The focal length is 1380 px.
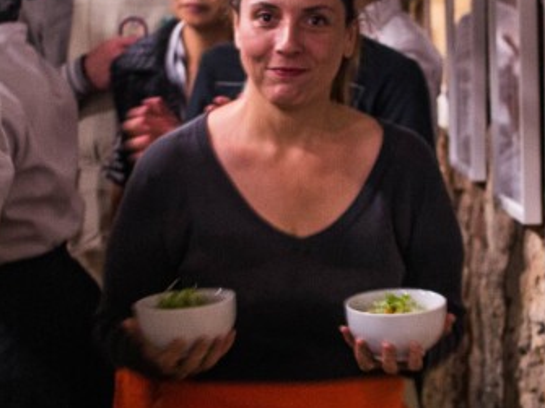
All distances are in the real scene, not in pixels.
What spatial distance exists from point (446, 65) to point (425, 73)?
26.4 inches

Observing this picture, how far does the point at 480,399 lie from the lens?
11.8ft

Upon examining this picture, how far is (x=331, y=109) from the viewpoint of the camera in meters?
2.52

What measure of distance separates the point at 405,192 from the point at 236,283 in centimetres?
35

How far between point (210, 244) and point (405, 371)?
40 centimetres

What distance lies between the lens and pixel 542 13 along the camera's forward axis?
2.64 meters

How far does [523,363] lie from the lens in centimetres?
302

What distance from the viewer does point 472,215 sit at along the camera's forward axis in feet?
12.6

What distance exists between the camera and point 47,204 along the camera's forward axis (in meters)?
2.91

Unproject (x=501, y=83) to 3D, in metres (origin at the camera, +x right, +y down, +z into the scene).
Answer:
(0.50, -0.26, 3.03)

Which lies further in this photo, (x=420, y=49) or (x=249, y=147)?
(x=420, y=49)

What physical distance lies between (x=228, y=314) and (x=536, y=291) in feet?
2.94

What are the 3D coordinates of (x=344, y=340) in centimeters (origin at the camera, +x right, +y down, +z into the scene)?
(12, 24, 238)

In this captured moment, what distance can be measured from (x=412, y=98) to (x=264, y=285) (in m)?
0.91

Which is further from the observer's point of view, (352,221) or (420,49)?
(420,49)

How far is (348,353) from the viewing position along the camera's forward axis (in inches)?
94.6

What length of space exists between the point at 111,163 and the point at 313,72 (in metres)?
1.40

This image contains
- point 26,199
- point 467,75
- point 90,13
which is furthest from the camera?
point 90,13

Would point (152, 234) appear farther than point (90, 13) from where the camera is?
No

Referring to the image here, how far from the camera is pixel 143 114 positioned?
11.8ft

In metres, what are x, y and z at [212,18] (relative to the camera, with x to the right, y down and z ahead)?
(-0.16, -0.48, 3.61)

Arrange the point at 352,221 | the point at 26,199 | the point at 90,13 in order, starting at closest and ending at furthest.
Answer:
the point at 352,221, the point at 26,199, the point at 90,13

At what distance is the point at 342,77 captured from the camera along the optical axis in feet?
8.95
